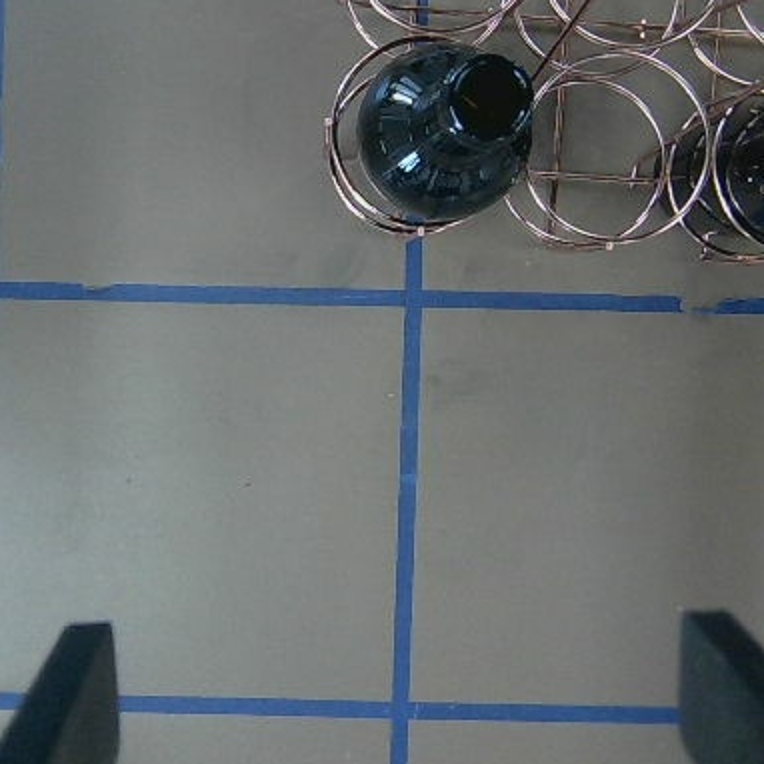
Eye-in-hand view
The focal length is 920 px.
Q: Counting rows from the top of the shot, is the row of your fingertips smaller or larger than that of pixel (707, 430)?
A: The row number is larger for the fingertips.
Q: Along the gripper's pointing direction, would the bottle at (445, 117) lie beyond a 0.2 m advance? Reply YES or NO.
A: NO.
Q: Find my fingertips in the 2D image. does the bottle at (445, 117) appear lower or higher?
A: In the 2D image, the bottle at (445, 117) appears higher than the fingertips.
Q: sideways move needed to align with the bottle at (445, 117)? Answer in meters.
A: To be in line with the bottle at (445, 117), the fingertips should slide 0.025 m to the right.
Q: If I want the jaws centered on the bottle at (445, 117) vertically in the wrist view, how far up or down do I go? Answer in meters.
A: From the hand camera's perspective, the bottle at (445, 117) is offset from the gripper centerline by 0.102 m up.
